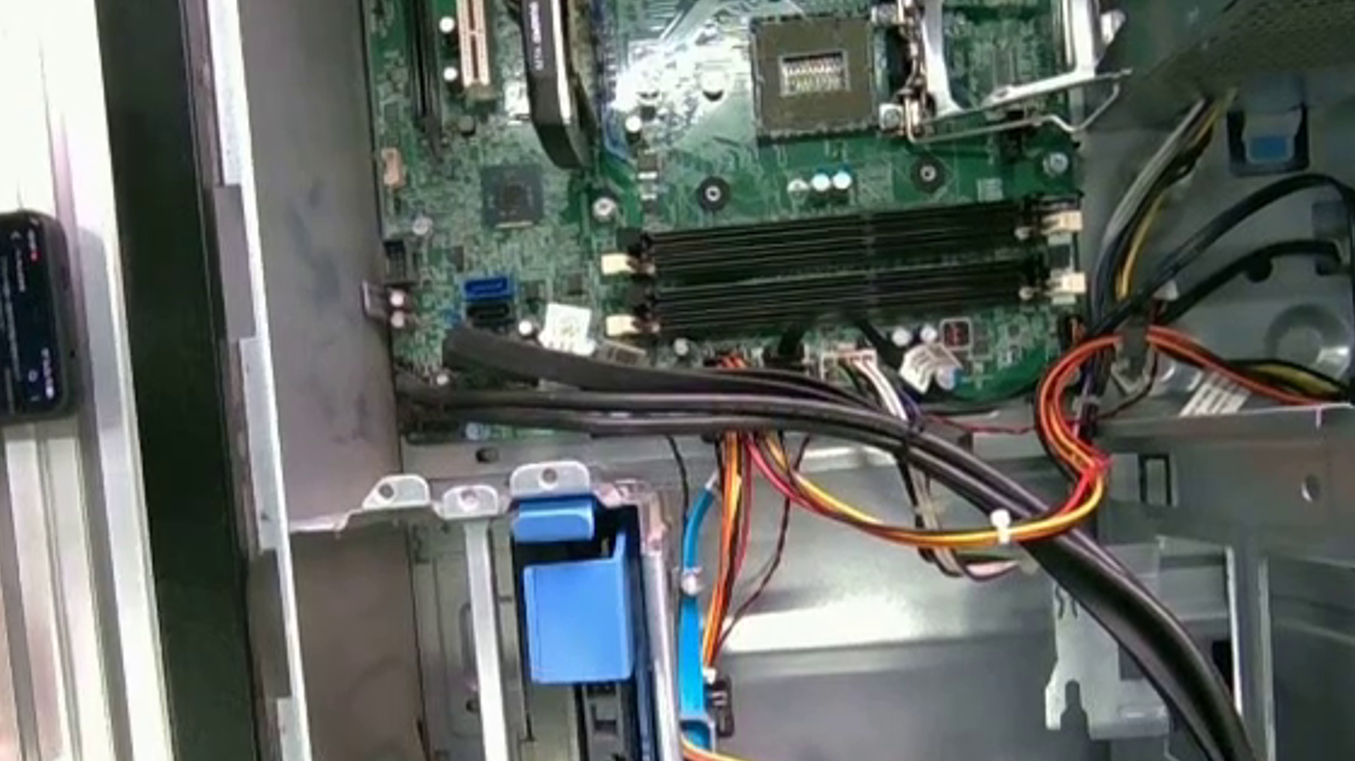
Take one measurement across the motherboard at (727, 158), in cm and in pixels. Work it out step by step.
Physical size ≈ 24.6 cm
Opposite edges: (375, 158), (1076, 158)
Apparent size = 1076 − 375 = 701 px
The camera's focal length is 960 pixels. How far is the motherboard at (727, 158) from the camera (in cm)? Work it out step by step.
Depth = focal length × physical size / apparent size = 960 × 24.6 / 701 = 33.7 cm
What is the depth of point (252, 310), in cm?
19.8
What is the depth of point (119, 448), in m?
0.377
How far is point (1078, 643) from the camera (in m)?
0.295
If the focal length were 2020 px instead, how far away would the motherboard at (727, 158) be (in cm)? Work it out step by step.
Depth = focal length × physical size / apparent size = 2020 × 24.6 / 701 = 70.9 cm
